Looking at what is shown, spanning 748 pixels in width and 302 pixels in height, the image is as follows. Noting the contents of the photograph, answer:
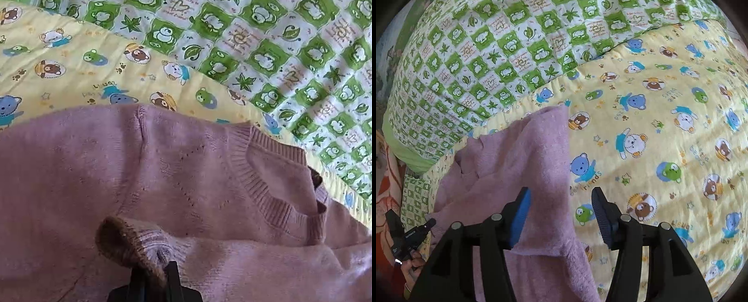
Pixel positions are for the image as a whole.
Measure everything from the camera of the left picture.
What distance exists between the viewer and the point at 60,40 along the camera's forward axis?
237 millimetres

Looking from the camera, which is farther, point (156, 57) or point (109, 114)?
point (156, 57)

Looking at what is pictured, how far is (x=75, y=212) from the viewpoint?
0.158m

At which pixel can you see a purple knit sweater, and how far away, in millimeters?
(17, 215), 134 millimeters

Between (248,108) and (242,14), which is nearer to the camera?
(242,14)

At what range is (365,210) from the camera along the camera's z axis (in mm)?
413

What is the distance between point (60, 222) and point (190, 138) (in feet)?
0.438

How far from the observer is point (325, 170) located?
1.226ft

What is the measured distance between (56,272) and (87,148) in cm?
9.2

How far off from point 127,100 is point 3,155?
0.129 meters

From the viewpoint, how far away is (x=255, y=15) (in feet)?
0.846

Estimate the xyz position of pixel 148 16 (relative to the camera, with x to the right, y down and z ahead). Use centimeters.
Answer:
(-3.9, -16.6, 27.3)

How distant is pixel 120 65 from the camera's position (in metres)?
0.259

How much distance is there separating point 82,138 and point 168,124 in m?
0.077

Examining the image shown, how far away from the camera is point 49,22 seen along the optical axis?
0.785 ft

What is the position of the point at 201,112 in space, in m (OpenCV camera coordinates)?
(0.017, -0.043, 0.281)

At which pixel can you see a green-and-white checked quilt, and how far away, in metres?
(282, 12), 0.247 metres

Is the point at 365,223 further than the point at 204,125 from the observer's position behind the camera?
Yes

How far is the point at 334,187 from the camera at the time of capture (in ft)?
1.242
